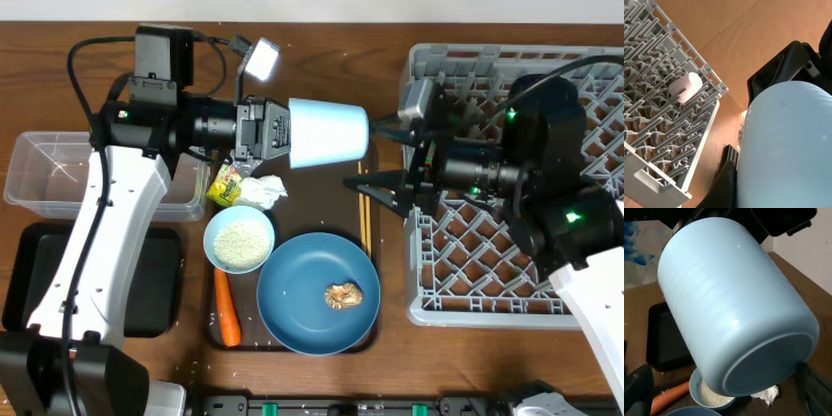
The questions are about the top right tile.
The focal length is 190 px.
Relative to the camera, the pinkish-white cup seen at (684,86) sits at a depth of 573 mm.
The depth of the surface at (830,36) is 171 mm.
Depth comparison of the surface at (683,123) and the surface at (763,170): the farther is the surface at (683,123).
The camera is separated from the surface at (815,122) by 68 mm.
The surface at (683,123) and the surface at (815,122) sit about 456 mm from each other.
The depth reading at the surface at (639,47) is 523 mm.
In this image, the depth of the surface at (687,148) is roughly 545 mm.
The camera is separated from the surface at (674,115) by 578 mm.
